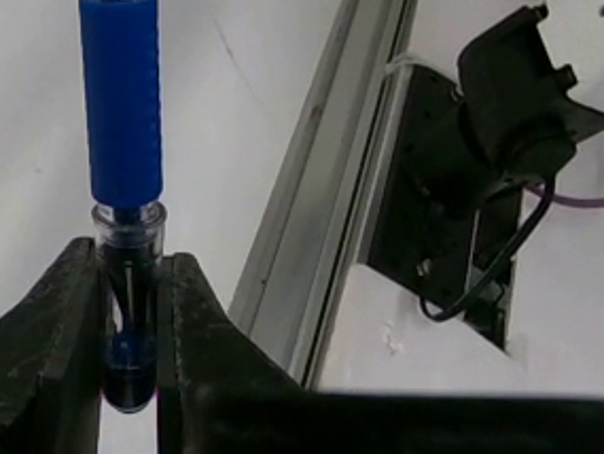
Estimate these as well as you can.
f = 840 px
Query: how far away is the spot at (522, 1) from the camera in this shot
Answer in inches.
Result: 31.2 in
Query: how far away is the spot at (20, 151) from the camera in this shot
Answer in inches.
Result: 18.3 in
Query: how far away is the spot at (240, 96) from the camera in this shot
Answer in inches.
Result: 22.6 in
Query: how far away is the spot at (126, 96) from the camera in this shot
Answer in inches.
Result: 4.2 in
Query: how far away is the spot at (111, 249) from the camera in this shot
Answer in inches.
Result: 4.7 in
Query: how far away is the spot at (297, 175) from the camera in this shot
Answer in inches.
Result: 22.5 in
